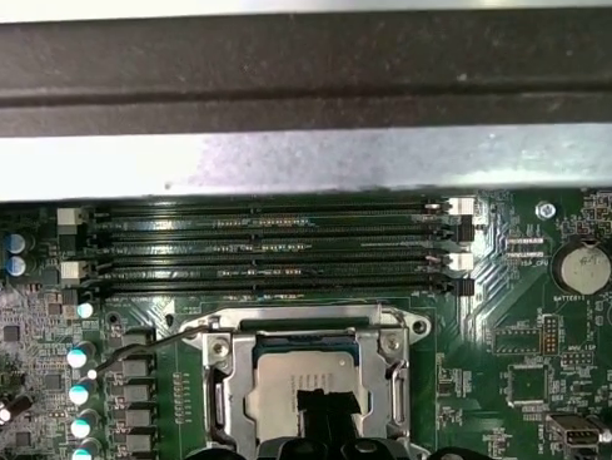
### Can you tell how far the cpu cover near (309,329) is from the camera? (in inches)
Approximately 7.9 in.

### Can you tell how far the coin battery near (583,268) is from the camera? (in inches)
Approximately 7.7 in.

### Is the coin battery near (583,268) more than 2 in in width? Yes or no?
No.

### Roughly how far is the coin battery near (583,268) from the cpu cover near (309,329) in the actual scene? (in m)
Approximately 0.112 m.

